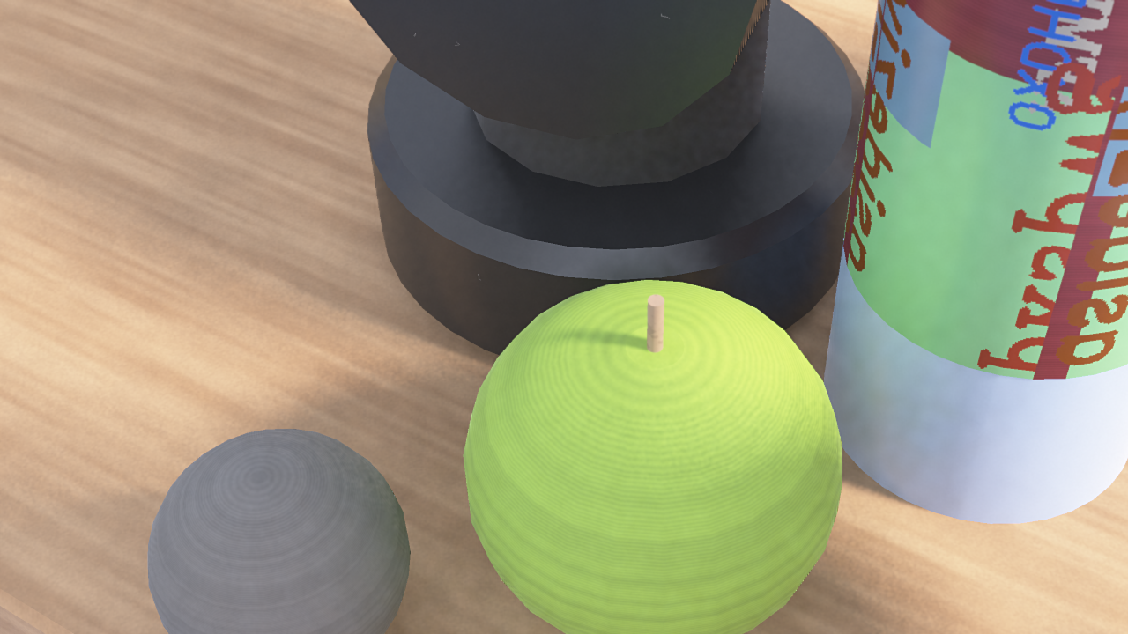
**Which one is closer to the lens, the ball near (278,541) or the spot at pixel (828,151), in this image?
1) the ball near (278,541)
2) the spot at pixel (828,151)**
1) the ball near (278,541)

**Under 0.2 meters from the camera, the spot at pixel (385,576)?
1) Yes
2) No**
2) No

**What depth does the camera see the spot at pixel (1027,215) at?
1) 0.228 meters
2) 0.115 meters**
1) 0.228 meters

